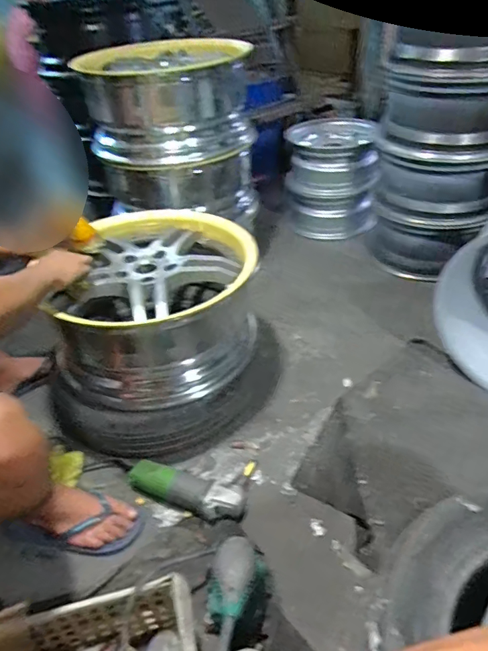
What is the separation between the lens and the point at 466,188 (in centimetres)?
133.0

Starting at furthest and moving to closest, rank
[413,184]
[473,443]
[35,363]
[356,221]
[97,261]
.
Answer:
[356,221], [413,184], [35,363], [97,261], [473,443]

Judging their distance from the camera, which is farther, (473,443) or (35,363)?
(35,363)

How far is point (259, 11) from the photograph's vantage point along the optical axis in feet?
5.949

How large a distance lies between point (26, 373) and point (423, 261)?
1.268 m

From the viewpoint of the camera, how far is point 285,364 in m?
1.163

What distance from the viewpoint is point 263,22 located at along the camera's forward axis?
185.7cm

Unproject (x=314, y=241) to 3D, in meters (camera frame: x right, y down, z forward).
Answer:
(0.267, -0.319, 1.717)

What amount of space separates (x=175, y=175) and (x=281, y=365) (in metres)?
0.630

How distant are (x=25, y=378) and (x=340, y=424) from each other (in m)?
0.858

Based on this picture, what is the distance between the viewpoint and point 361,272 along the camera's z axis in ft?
5.226

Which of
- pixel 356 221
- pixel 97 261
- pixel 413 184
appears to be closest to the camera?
pixel 97 261

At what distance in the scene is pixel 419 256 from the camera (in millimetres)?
1491

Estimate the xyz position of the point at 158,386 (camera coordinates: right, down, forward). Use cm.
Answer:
(-18.3, 13.0, 96.1)

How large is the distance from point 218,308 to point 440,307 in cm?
53.0

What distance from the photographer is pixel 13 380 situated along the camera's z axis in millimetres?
1215

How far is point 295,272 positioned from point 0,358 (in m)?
0.978

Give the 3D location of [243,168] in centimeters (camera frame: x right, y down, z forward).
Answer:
(-0.1, -47.1, 134.8)

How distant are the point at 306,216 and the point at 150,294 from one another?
0.952 meters

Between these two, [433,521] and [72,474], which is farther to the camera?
[72,474]

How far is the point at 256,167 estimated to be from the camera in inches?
76.16

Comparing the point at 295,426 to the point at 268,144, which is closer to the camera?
the point at 295,426

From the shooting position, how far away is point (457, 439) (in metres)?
0.984
